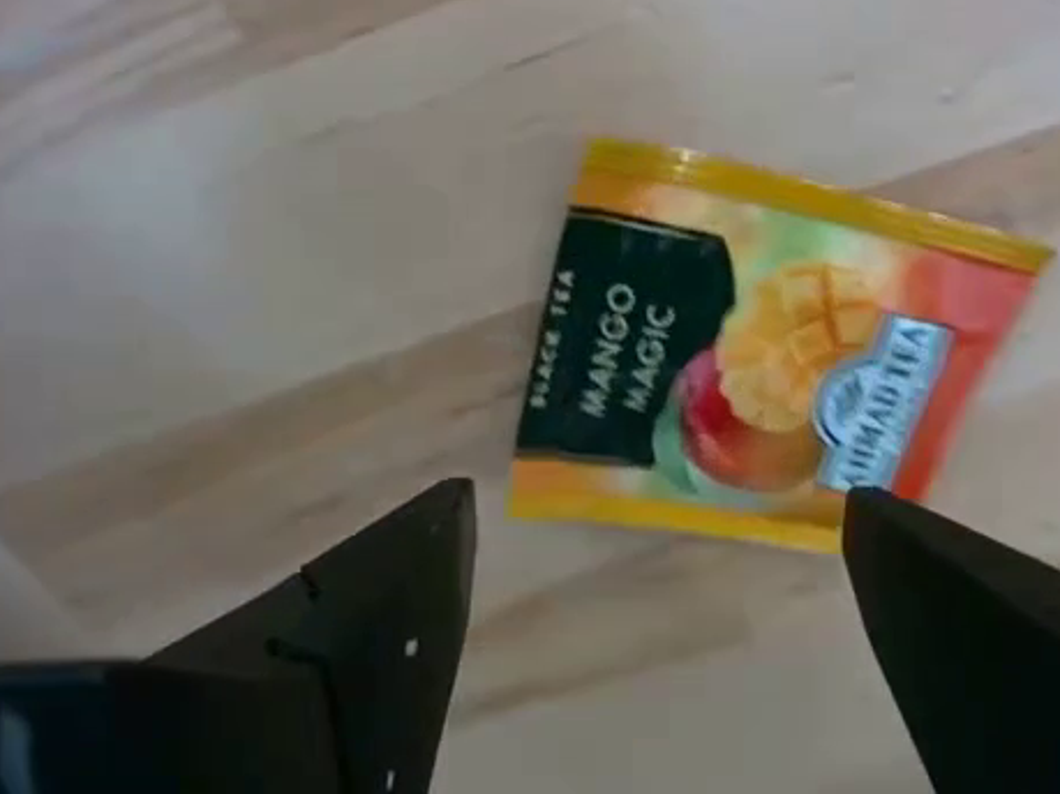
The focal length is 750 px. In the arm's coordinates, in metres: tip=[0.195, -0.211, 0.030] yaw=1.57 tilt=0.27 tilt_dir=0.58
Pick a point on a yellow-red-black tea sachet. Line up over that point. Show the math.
Yellow-red-black tea sachet: pixel (767, 358)
Where the gripper would land: (639, 419)
Offset right in the image ≈ 0.022 m
Offset up in the image ≈ 0.011 m
Image right, in the arm's axes = (cos(yaw), sin(yaw)) = (cos(1.57), sin(1.57)) = (0.001, 1.000)
Image up, in the arm's axes = (-sin(yaw), cos(yaw)) = (-1.000, 0.001)
Move = offset right × image right + offset up × image up = 0.022 × (0.001, 1.000) + 0.011 × (-1.000, 0.001) = (-0.011, 0.022) m
Target = tip + move = (0.195, -0.211) + (-0.011, 0.022) = (0.184, -0.189) m
Length of the move = √((-0.011)² + 0.022²) = 0.025 m
Lined up before moving (within 0.02 m)? 0.025 ≥ 0.02, so no
